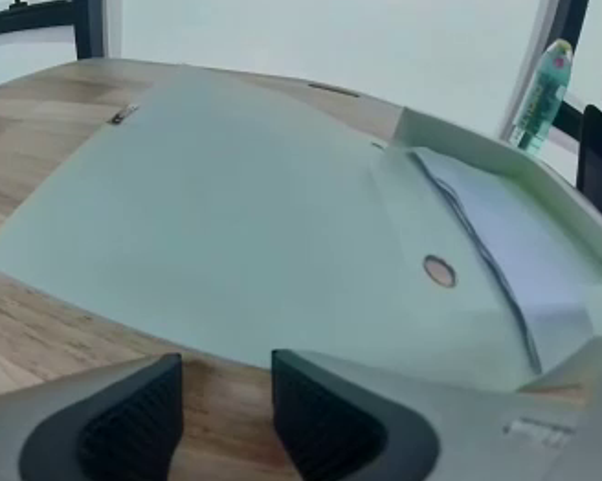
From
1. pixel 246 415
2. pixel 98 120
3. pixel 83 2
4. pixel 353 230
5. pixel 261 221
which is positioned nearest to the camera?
pixel 246 415

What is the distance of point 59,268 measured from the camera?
0.350ft

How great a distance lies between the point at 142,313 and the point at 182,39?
3.395ft

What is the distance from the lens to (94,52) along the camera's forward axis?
0.681m

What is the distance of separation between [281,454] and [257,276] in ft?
0.268

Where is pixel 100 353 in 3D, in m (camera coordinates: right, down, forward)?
(-0.082, 0.052, 0.095)

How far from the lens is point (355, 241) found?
17.8 cm

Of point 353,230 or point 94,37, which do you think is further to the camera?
point 94,37

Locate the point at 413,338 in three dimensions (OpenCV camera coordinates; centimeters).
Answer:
(6.3, 5.3, 15.3)

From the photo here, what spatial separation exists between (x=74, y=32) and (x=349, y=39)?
0.991m

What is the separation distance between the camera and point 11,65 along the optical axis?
659mm

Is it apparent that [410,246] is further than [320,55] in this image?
No

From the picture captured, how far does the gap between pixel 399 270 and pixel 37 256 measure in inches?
8.27

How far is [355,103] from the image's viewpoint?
0.529 metres

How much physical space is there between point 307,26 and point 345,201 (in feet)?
2.792

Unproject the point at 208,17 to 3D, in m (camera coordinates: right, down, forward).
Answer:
(-0.266, -0.751, 0.719)

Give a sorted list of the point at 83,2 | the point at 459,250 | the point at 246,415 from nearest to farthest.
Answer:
the point at 246,415, the point at 459,250, the point at 83,2

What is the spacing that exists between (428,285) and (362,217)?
0.202 ft

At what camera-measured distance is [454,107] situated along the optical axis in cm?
92.3

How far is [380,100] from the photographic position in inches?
24.24

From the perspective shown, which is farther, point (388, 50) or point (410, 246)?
point (388, 50)

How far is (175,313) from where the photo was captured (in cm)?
12.0

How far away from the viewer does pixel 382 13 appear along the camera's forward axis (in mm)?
732
